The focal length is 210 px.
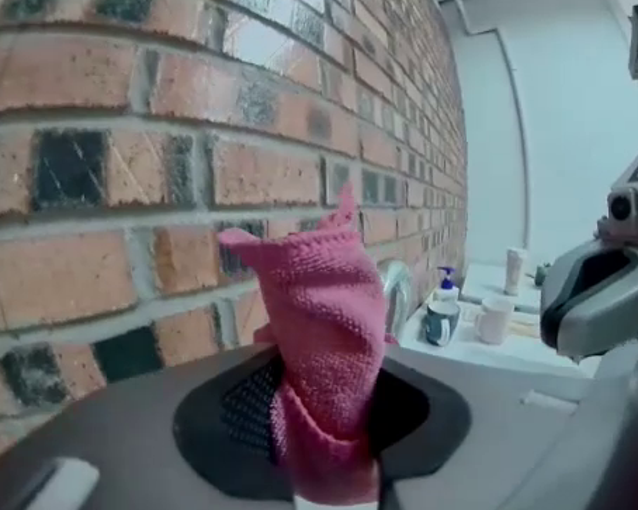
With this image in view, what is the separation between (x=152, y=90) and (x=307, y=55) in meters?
0.16

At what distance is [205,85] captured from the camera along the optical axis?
0.11 meters

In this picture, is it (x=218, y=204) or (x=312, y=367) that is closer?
(x=312, y=367)

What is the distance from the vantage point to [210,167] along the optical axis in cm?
13.3

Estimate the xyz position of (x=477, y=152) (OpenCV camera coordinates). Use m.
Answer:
(0.977, -0.612, 1.050)

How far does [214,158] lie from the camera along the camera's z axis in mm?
134

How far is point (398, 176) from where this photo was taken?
1.182ft

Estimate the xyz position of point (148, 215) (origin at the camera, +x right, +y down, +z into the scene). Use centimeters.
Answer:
(-10.7, -2.3, 11.0)

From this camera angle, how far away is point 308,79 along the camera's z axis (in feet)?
0.59

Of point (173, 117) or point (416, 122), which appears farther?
point (416, 122)

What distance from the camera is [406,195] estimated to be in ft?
1.31

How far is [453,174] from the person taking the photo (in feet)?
2.51

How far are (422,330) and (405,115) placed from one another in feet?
1.59

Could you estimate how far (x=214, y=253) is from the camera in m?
0.15

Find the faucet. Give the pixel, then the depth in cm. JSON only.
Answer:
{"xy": [398, 291], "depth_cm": 22.1}

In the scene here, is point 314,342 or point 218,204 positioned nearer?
point 314,342

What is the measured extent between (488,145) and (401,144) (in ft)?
3.85

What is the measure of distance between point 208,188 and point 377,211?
0.25 metres

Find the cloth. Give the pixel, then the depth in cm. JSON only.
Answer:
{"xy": [323, 333], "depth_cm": 7.0}
